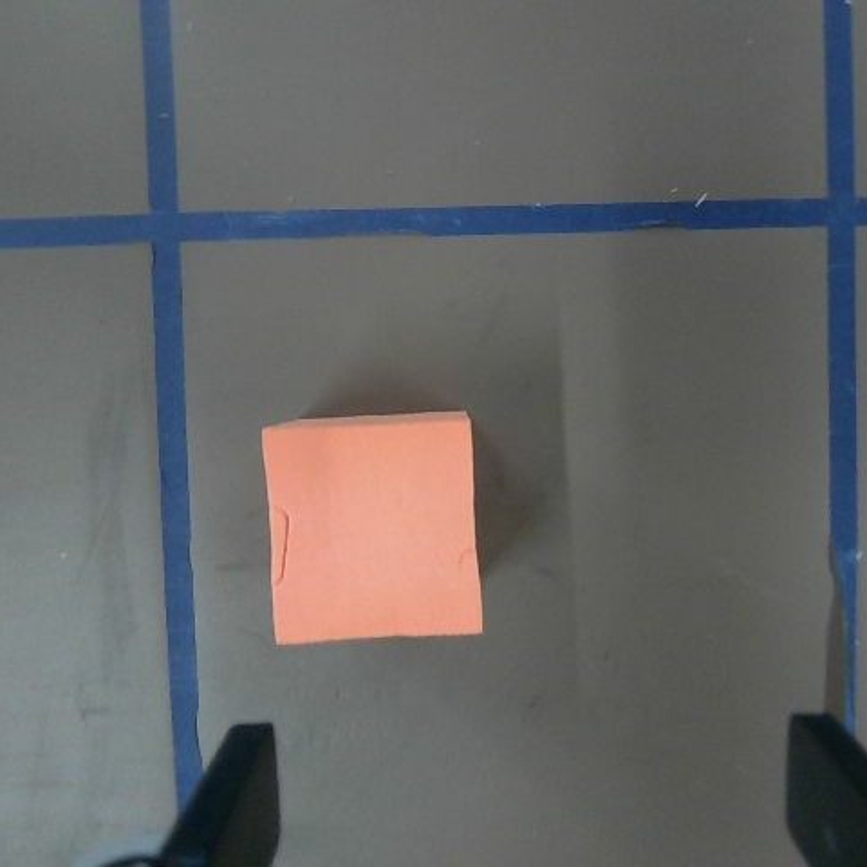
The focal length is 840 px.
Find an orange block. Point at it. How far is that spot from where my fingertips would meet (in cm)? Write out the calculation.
Where the fingertips would meet: pixel (528, 741), depth ≈ 16.0 cm
Orange block: pixel (371, 492), depth ≈ 23.7 cm
Ahead = object depth - fingertip depth = 23.7 - 16.0 = 7.7 cm
Right of the fingertips ≈ -3.9 cm
Down from the fingertips ≈ -4.2 cm
Straight-line distance = √(ahead² + right² + down²) = √(7.7² + (-3.9)² + (-4.2)²) = 9.6 cm
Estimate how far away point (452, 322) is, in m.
0.288
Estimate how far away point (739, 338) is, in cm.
29.0
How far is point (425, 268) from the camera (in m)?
0.287
